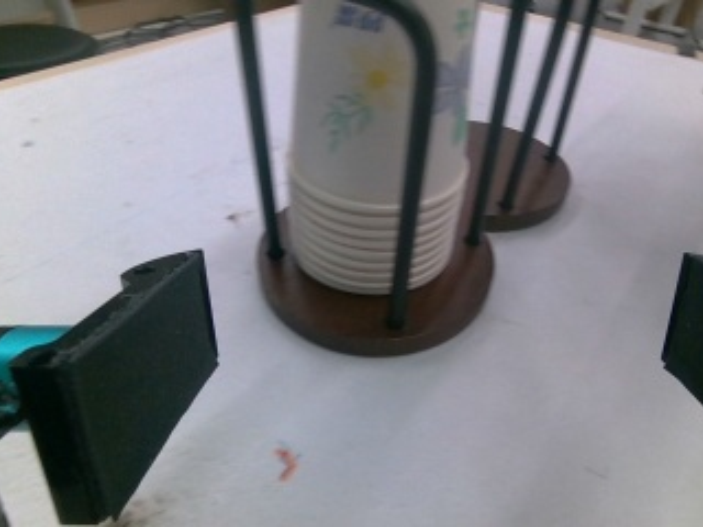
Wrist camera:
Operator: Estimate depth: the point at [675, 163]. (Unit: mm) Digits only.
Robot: 306
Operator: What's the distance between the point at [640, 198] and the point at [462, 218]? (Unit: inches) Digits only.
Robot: 5
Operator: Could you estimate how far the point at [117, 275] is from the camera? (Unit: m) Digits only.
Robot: 0.22
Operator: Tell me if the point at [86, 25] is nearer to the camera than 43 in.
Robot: No
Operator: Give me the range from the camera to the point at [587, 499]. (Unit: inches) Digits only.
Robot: 6
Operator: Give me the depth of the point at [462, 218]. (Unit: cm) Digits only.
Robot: 24
